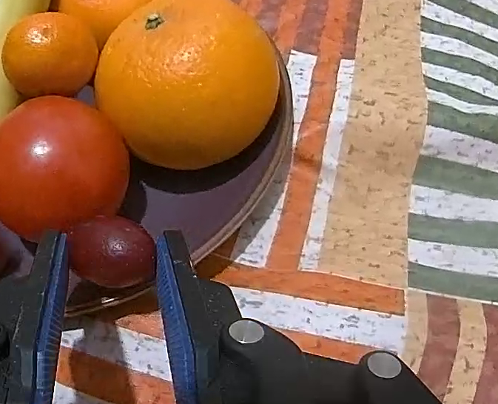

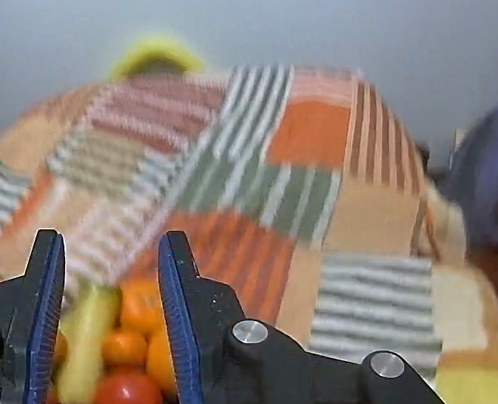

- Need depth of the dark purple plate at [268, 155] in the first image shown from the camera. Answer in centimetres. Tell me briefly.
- 15.9 centimeters from the camera.
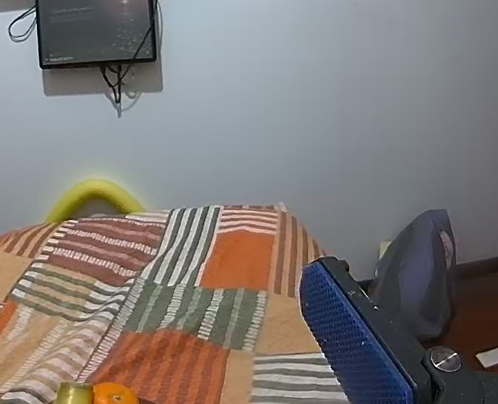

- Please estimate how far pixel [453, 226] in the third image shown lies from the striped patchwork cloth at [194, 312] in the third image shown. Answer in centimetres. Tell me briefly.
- Straight line: 153.1 centimeters.
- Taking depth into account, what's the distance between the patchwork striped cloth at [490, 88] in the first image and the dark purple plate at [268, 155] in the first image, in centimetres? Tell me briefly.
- Looks like 12.8 centimeters.
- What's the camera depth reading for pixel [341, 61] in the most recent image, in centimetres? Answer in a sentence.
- I'd estimate 156.1 centimeters.
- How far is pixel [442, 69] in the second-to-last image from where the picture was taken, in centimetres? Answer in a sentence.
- It's roughly 145.4 centimeters from the lens.
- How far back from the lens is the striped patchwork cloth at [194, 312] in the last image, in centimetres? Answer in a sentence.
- Its depth is about 67.4 centimeters.
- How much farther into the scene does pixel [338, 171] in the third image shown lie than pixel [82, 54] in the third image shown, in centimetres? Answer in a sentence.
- That's about 34.5 centimeters.
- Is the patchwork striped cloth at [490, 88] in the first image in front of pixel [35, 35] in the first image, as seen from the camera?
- No.
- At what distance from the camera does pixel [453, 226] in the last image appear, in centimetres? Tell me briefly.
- Estimated at 185.3 centimeters.
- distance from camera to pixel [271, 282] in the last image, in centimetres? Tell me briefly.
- About 77.7 centimeters.
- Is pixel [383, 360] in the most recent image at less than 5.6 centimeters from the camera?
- No.
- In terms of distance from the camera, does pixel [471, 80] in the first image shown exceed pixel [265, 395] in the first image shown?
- Yes.
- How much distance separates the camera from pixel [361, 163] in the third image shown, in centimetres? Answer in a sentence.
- Its depth is about 168.7 centimeters.
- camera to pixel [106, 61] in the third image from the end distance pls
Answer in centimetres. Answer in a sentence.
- It's 14.3 centimeters away.
